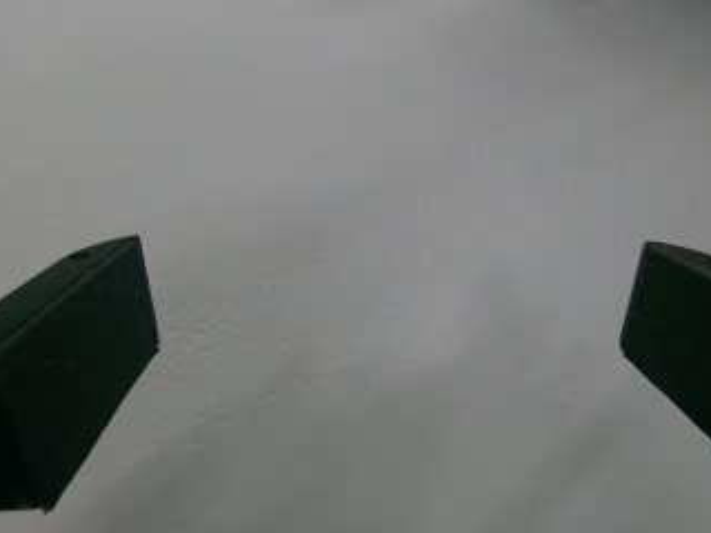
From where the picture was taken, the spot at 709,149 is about nineteen centimetres away.
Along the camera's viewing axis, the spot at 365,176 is seventeen centimetres out.
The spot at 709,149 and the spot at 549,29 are ten centimetres apart.
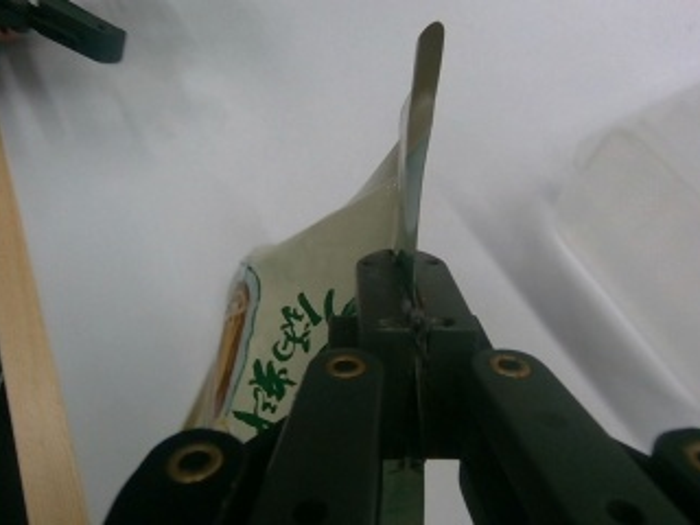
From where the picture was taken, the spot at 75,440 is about twenty-two centimetres away.
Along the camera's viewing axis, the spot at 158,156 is twenty-nine centimetres out.
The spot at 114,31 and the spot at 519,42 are twenty-five centimetres apart.
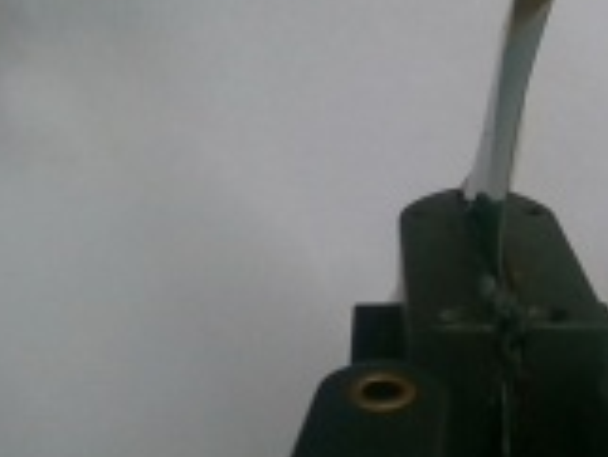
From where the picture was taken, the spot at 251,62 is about thirty-five centimetres away.
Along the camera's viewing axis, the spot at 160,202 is thirty-two centimetres out.
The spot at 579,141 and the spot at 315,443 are twenty-nine centimetres apart.
